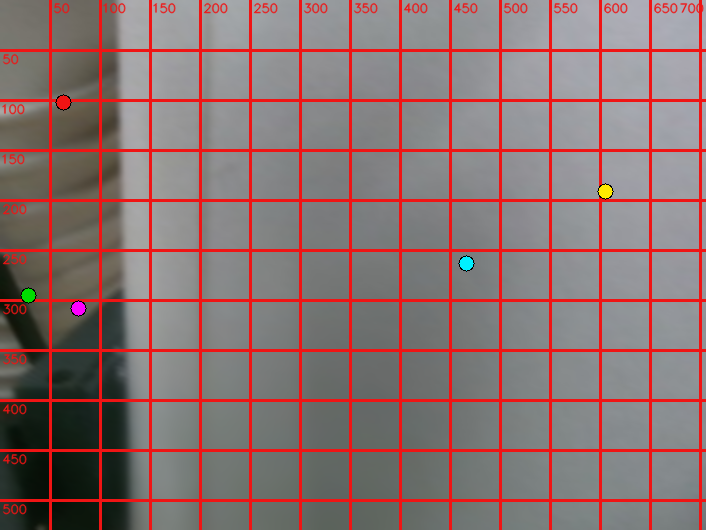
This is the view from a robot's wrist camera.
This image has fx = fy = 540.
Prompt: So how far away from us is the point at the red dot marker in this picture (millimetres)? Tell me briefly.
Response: Around 134 millimeters.

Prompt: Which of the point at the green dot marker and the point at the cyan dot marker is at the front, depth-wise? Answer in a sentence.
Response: The point at the cyan dot marker is closer.

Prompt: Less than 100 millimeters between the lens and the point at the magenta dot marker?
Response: no

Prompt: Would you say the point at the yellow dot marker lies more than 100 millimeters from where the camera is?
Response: no

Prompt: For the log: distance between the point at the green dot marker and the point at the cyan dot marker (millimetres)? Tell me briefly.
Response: Best guess: 155 millimeters.

